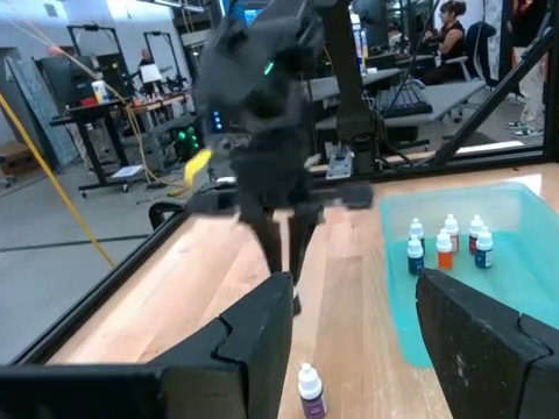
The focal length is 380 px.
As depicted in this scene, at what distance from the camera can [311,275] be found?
48.7 cm

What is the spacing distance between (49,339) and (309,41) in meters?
0.438

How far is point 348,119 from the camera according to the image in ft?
2.330

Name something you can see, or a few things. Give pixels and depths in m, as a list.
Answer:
- purple-bodied bottle (310,390): 0.278 m

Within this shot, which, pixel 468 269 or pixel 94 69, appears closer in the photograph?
pixel 468 269

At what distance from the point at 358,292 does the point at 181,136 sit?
15.492 ft

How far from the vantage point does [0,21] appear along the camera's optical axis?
4.720m

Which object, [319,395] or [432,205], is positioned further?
[432,205]

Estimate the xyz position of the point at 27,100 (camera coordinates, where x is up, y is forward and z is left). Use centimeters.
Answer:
(127.1, 468.8, 292.5)

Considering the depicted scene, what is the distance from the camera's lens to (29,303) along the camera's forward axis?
2.486 meters

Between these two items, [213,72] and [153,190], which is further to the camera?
[153,190]

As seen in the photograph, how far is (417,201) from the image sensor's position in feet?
1.600

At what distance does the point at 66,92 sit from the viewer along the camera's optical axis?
12.763 ft

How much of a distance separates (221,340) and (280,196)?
28.9 centimetres

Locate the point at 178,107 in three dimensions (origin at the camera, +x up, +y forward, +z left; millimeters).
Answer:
(1304, 4978, 1272)

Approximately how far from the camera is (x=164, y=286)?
54.1 cm

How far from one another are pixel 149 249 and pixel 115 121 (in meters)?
4.033

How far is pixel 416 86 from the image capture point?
119.0 centimetres
